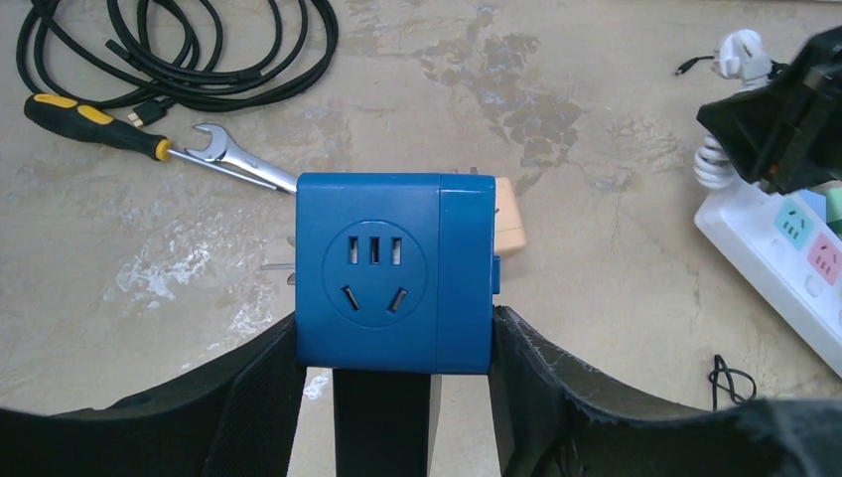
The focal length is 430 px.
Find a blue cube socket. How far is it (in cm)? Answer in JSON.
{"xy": [395, 260], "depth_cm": 12.1}
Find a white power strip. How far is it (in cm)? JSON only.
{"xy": [764, 229], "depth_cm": 37.0}
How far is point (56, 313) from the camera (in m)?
0.307
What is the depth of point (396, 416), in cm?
13.8
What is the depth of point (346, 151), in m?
0.371
